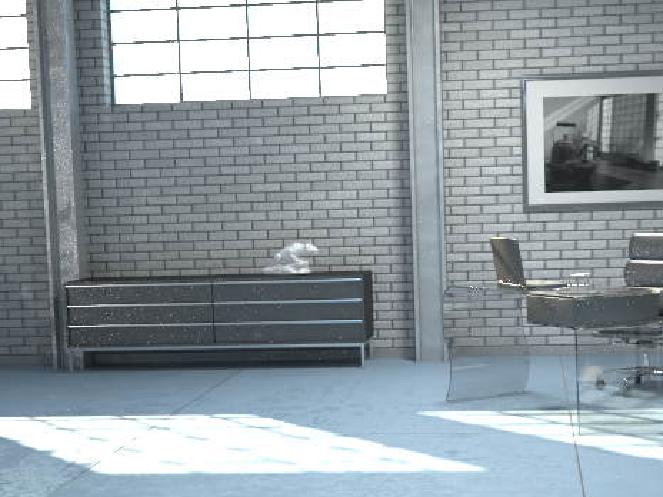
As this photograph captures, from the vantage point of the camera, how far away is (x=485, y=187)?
9552mm

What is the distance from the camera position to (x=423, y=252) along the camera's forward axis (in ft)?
31.0

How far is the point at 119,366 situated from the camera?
9855 millimetres

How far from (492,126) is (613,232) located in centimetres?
121

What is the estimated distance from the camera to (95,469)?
6148 mm

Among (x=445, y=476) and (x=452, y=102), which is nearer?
(x=445, y=476)

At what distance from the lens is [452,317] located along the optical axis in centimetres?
768

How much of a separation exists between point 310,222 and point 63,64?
7.18ft

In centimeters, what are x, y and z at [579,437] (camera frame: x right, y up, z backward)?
(127, -97, -641)

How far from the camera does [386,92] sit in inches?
385

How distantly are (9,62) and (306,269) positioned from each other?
3.00 metres

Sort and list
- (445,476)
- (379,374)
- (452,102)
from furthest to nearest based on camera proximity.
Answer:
1. (452,102)
2. (379,374)
3. (445,476)

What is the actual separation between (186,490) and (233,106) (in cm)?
473

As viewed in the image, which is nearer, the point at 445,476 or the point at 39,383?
the point at 445,476

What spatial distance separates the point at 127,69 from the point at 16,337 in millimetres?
2303

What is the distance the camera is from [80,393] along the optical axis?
8564 mm

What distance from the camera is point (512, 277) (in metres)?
7.16

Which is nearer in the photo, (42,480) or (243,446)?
(42,480)

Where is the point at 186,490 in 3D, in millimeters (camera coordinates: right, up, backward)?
(-642, -1075, -5616)

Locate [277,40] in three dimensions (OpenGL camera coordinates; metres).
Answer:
(-0.41, 1.61, -9.94)

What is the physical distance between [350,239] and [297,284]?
687 mm

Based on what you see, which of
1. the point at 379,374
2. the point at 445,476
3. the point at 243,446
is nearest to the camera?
the point at 445,476

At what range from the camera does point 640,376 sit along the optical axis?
21.8ft
